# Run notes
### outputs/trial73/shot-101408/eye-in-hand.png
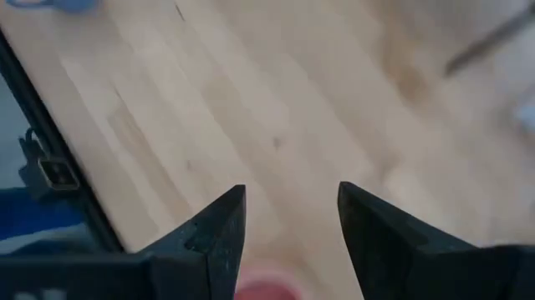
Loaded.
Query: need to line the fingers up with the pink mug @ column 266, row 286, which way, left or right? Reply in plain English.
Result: Relative to the end effector, the pink mug @ column 266, row 286 falls on the left.
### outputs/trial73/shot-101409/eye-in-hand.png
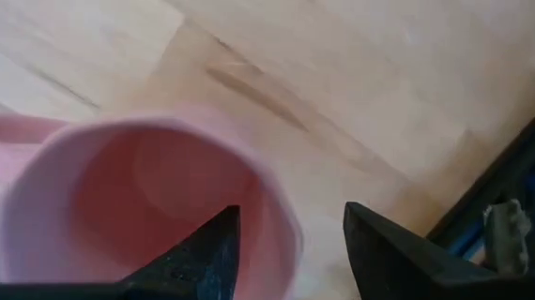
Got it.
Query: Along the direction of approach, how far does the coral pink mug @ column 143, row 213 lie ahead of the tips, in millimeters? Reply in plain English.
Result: Only counting the approach direction, the coral pink mug @ column 143, row 213 is forward of the fingertip plane by 66 millimetres.
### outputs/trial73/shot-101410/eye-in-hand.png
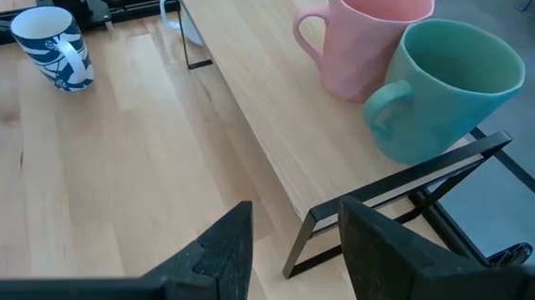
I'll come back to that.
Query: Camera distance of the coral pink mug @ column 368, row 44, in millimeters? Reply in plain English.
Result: From where the picture was taken, the coral pink mug @ column 368, row 44 is about 255 millimetres away.
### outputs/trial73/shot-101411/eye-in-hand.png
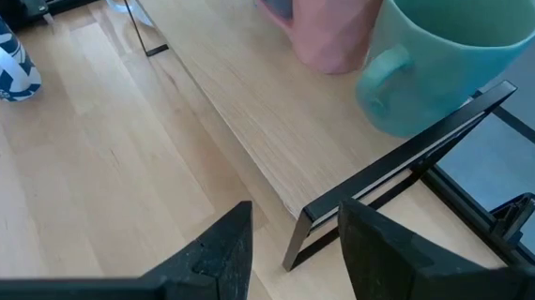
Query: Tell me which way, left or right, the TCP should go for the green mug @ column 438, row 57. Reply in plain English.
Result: The lateral correction needed for the green mug @ column 438, row 57 is to the right.
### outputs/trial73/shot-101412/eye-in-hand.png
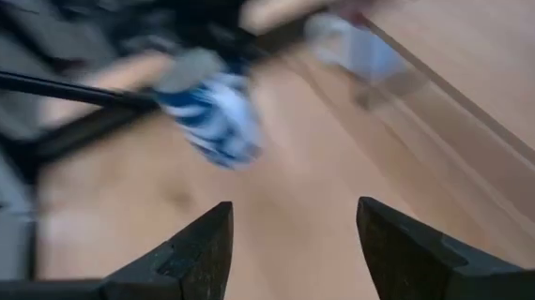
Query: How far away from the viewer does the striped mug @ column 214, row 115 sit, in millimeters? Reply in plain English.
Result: The camera is separated from the striped mug @ column 214, row 115 by 282 millimetres.
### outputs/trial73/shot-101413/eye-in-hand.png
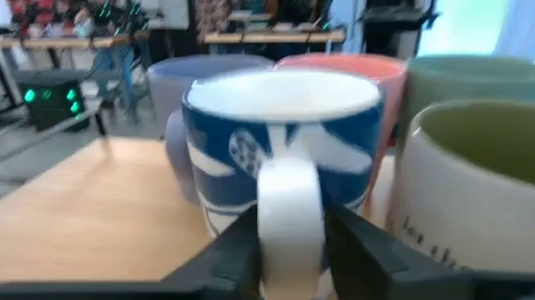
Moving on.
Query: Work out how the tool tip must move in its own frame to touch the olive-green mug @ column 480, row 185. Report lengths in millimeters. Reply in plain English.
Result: To land the fingertips on the olive-green mug @ column 480, row 185, translate the gripper 58 millimetres to the right, 16 millimetres up and 8 millimetres back.
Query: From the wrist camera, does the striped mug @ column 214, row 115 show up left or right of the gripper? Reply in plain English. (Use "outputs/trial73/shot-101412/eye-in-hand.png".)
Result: Compared with the jaws, the striped mug @ column 214, row 115 is off to the left.
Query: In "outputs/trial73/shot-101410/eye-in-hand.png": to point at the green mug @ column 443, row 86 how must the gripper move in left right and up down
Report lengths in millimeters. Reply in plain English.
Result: For a straight-on approach to the green mug @ column 443, row 86, shift the end effector 109 millimetres to the right and 34 millimetres up.
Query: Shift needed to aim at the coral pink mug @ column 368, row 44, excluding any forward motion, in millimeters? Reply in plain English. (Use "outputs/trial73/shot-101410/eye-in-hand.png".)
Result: Pointing the fingers straight at the coral pink mug @ column 368, row 44 calls for a shift of 76 millimetres to the right and 61 millimetres up.
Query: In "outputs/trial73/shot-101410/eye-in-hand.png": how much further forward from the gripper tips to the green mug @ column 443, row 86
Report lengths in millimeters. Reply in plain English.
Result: Along the tool axis, the green mug @ column 443, row 86 sits beyond the tool tip by 113 millimetres.
